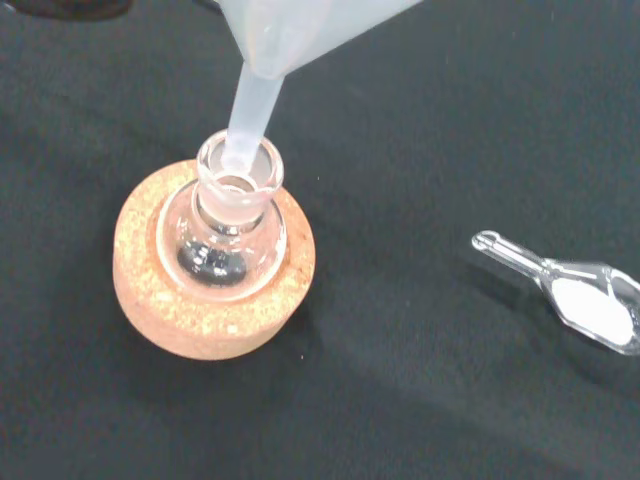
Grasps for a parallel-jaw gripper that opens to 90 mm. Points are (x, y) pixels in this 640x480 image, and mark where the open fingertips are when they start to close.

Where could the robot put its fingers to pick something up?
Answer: [[100, 216], [346, 186]]

